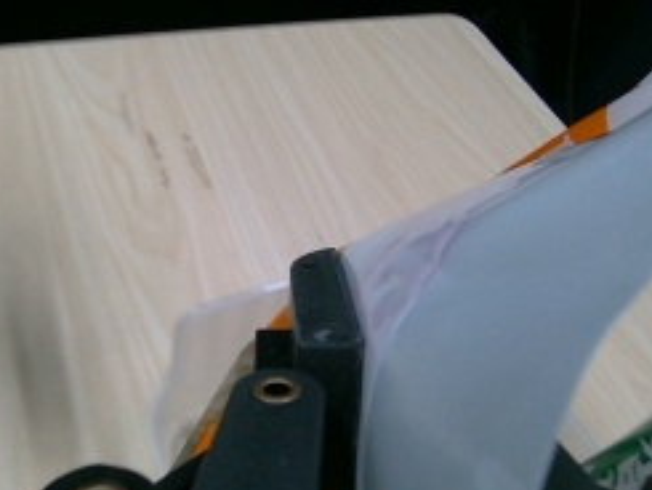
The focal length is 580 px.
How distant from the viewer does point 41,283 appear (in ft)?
0.990

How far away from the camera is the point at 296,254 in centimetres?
35.6

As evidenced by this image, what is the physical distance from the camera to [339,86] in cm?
46.7

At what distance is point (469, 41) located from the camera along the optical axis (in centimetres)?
55.3

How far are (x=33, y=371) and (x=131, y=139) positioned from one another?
0.558 feet

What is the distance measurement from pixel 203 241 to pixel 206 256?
1.2 cm

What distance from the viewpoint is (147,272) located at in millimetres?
323

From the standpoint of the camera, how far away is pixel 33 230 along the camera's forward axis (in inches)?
12.61

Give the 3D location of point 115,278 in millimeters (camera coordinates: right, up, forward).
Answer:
(-118, -19, 315)

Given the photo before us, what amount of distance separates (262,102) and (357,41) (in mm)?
129

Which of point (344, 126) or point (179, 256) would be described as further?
point (344, 126)

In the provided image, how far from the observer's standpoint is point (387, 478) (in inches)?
2.84

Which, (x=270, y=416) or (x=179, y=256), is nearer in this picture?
(x=270, y=416)

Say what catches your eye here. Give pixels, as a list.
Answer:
- bag [544, 280]

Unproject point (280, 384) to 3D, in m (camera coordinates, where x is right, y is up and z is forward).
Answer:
(-0.006, -0.017, 0.072)

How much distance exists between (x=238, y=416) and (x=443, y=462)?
0.024 metres

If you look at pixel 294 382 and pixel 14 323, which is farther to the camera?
pixel 14 323

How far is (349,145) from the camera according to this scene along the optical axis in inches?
16.86
